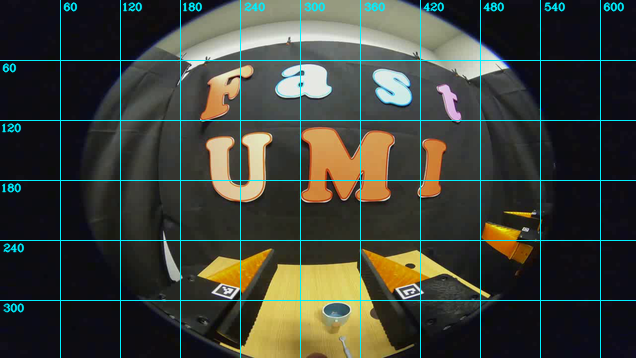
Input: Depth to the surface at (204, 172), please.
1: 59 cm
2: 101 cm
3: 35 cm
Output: 1
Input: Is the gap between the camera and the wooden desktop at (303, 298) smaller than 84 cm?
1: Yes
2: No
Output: 1
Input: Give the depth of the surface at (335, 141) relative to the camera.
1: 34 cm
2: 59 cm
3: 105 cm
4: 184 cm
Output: 2
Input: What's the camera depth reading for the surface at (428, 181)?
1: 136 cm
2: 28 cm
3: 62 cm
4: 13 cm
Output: 3
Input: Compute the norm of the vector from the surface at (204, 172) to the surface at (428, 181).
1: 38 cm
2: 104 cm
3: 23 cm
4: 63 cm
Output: 2
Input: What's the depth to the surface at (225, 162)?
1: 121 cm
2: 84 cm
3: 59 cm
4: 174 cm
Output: 3
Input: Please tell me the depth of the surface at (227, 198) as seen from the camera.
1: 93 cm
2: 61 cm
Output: 2
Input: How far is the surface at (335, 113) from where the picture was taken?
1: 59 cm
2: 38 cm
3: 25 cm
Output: 1
